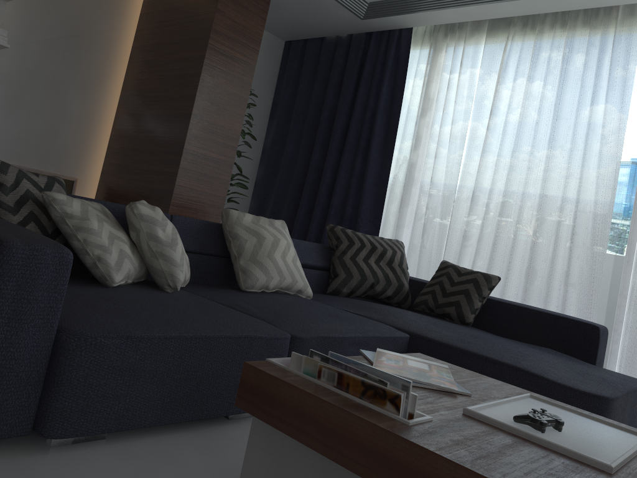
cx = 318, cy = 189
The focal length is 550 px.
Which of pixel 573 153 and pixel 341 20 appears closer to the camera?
pixel 573 153

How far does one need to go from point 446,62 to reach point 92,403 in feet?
12.7

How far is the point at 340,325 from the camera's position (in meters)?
2.31

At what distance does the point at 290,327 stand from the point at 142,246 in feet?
2.14

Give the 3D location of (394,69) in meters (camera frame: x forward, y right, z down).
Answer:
(4.82, 0.66, -1.06)

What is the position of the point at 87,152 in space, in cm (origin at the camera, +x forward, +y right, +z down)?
(443, -186, -30)

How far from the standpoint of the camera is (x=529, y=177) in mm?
3899

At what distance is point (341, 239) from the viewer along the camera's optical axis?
11.5 ft

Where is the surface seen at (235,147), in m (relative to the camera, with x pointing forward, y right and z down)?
(4.07, -0.62, -0.31)

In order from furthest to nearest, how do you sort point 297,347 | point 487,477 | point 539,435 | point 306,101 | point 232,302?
point 306,101
point 232,302
point 297,347
point 539,435
point 487,477

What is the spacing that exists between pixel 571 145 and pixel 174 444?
3.23 meters

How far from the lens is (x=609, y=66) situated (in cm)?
367

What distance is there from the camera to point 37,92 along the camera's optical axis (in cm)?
410

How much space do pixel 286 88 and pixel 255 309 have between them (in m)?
3.63

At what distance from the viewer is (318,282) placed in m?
3.39

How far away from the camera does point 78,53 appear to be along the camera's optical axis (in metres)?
4.30

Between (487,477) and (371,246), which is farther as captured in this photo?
(371,246)

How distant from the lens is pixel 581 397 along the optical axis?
2.10 metres

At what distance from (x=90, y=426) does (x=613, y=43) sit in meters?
3.77

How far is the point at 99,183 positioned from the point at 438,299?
2790 mm

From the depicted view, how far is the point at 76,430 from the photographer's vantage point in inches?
54.2

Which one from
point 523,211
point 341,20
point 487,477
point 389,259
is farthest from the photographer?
point 341,20
